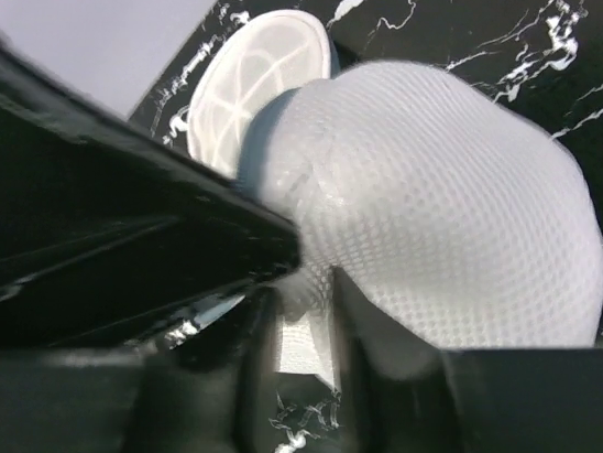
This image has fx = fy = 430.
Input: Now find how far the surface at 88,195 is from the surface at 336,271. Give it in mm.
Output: 70 mm
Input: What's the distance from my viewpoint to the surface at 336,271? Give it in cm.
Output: 12.8 cm
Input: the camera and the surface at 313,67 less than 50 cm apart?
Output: Yes
